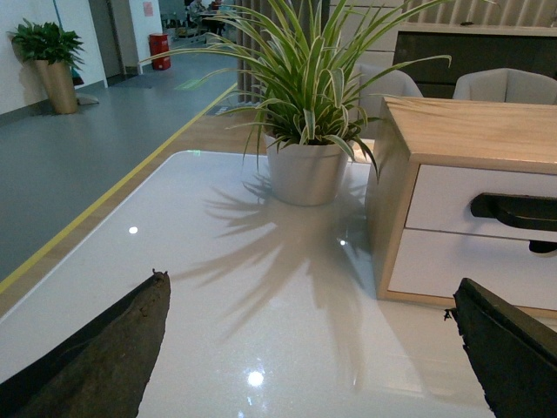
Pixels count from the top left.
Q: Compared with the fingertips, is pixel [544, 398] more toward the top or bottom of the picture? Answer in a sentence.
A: Pixel [544, 398] is closer to the bottom edge than the fingertips.
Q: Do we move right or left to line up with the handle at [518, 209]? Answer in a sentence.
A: To bring the tool in line with the handle at [518, 209], nudge it right.
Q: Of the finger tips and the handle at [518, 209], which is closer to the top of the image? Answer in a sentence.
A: The handle at [518, 209] is nearer the top of the image than the finger tips.
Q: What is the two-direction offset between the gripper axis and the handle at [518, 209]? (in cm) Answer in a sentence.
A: To line the gripper up with the handle at [518, 209] in its own frame, it should move 23.3 cm to the right and 10.0 cm down.
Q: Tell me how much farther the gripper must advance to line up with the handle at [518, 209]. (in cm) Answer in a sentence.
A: In the gripper's forward direction, the gap from the tips to the handle at [518, 209] measures 22.4 cm.
